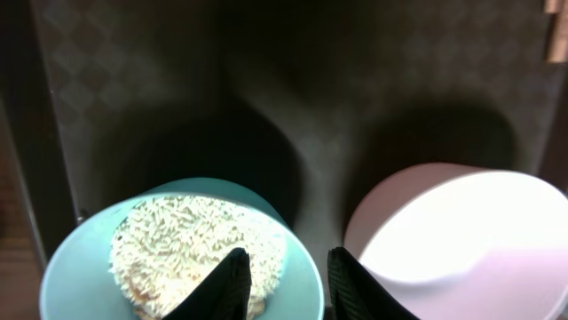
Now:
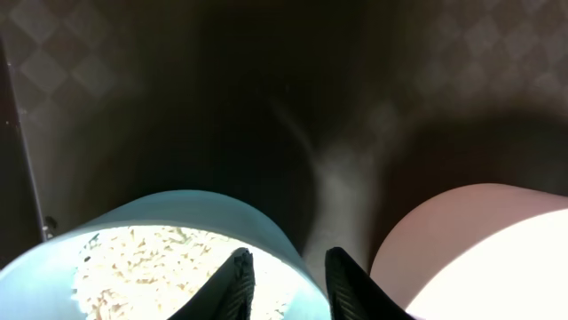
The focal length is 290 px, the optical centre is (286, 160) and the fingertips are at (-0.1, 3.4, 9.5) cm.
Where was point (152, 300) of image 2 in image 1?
[171, 268]
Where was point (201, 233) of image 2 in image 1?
[206, 213]
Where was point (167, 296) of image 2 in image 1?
[183, 265]
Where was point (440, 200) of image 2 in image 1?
[393, 178]
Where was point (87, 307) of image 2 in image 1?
[120, 278]
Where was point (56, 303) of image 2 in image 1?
[97, 276]
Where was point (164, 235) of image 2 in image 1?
[178, 215]
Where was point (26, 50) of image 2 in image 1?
[64, 80]
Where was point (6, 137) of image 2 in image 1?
[50, 148]
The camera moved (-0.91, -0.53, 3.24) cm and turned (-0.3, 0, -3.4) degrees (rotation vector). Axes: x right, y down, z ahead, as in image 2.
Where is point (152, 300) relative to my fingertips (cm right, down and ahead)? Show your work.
In image 1: (171, 268)
Lens distortion: small
Without the rotation = (171, 268) rotated by (0.3, 0, 3.4) degrees = (165, 259)
Shift in y = 259 - 300 = -41 px
Pixels from centre = 259 - 160 = 99 px
Depth = (focal length · move down - pixels from centre · move ahead) / shift = (290 · (-0.53) - 99 · 3.24) / (-41) = (-153.7 - 320.76) / (-41) = -474.46 / (-41) = 11.6 cm
Right of the camera = (x - centre x) · depth / focal length = (152 - 286) · 11.6 / 290 = -5.4 cm
Down from the camera = (y - centre y) · depth / focal length = (300 - 160) · 11.6 / 290 = 5.6 cm
Offset = (right, down, depth) - fingertips = (-5.4, 5.6, 11.6) - (-0.1, 3.4, 9.5) = (-5.3, 2.2, 2.1) cm
Between the fingers? no
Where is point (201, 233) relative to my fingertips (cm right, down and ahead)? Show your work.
In image 1: (206, 213)
Lens distortion: small
Without the rotation = (206, 213) rotated by (0.3, 0, 3.4) degrees = (203, 207)
Shift in y = 207 - 233 = -26 px
Pixels from centre = 207 - 160 = 47 px
Depth = (focal length · move down - pixels from centre · move ahead) / shift = (290 · (-0.53) - 47 · 3.24) / (-26) = (-153.7 - 152.28) / (-26) = -305.98 / (-26) = 11.8 cm
Right of the camera = (x - centre x) · depth / focal length = (201 - 286) · 11.8 / 290 = -3.5 cm
Down from the camera = (y - centre y) · depth / focal length = (233 - 160) · 11.8 / 290 = 3.0 cm
Offset = (right, down, depth) - fingertips = (-3.5, 3.0, 11.8) - (-0.1, 3.4, 9.5) = (-3.4, -0.4, 2.3) cm
Between the fingers? no
